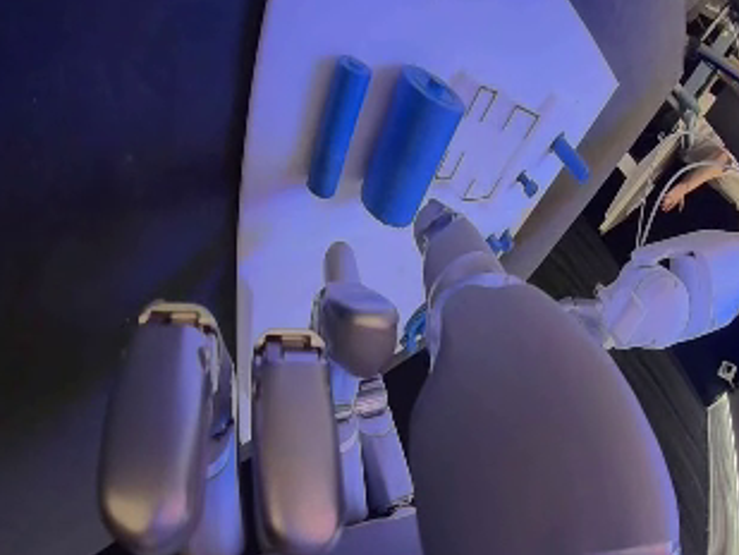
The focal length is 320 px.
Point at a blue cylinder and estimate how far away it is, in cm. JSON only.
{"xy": [424, 113], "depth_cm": 12.3}
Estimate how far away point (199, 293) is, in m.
0.141
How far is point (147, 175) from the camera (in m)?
0.086
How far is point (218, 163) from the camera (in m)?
0.106
